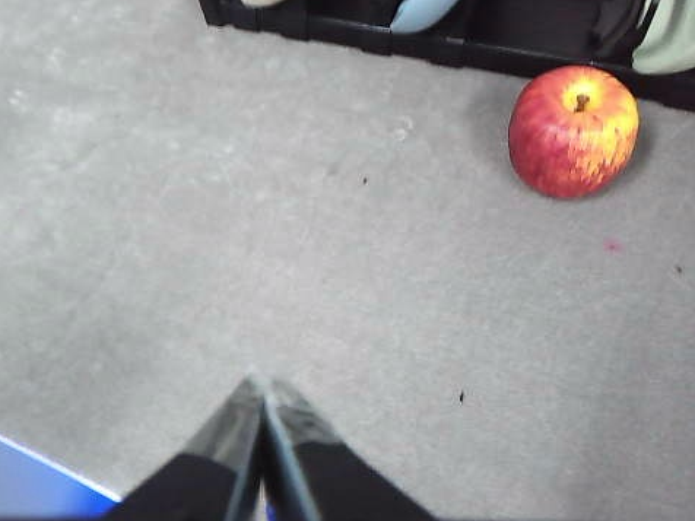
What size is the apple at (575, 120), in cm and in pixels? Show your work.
Actual size ≈ 7.5 cm
Endpoints: (551, 194), (593, 68)
Apparent size = √((593 - 551)² + (194 - 68)²) = 133 px
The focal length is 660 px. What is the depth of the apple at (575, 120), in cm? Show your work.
Depth = focal length · actual size / apparent size = 660 · 7.5 / 133 = 37.2 cm
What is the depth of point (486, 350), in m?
0.379
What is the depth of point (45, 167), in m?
0.522
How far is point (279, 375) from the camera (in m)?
0.396
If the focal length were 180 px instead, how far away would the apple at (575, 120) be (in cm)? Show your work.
Depth = focal length · actual size / apparent size = 180 · 7.5 / 133 = 10.2 cm
